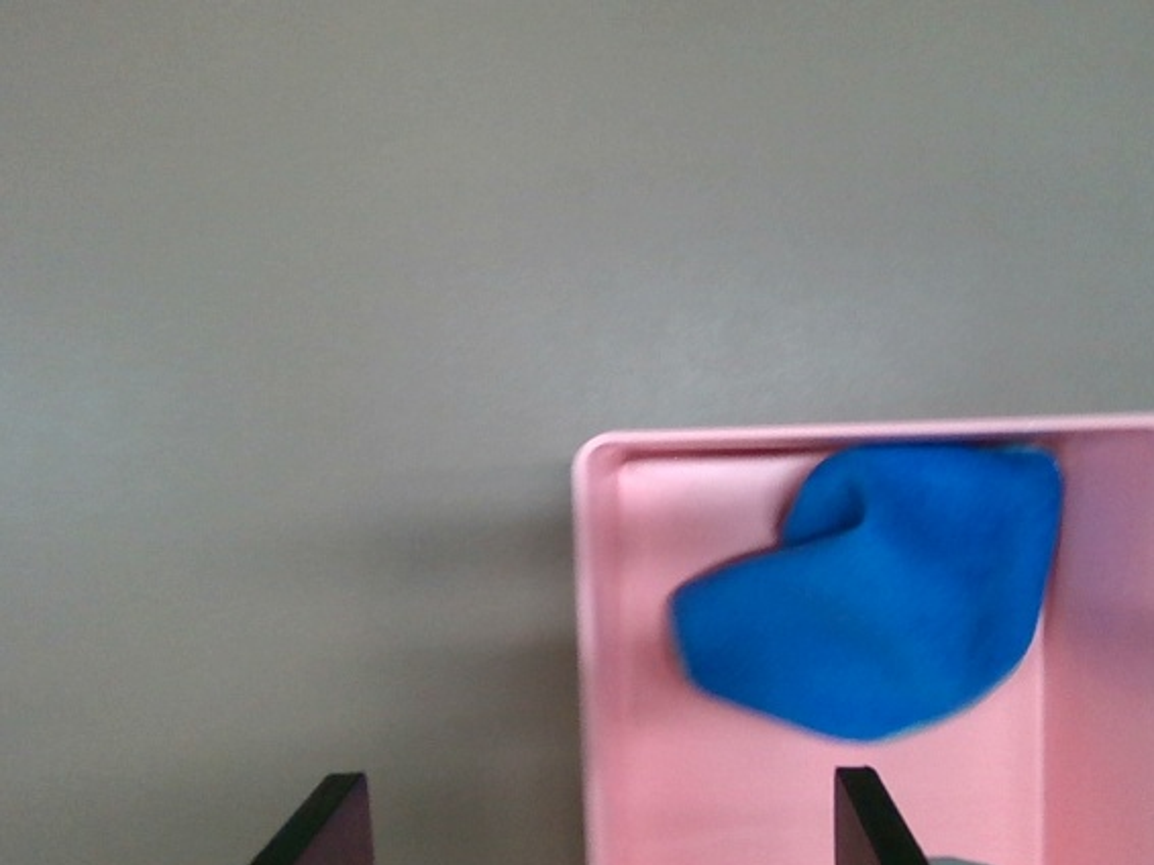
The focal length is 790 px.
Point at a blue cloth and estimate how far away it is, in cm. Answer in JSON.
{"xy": [889, 611], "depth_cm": 35.3}
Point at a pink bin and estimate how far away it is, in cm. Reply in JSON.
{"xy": [1053, 784], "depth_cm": 41.0}
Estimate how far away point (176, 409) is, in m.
0.415
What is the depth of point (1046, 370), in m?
0.407
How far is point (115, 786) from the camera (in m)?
0.427
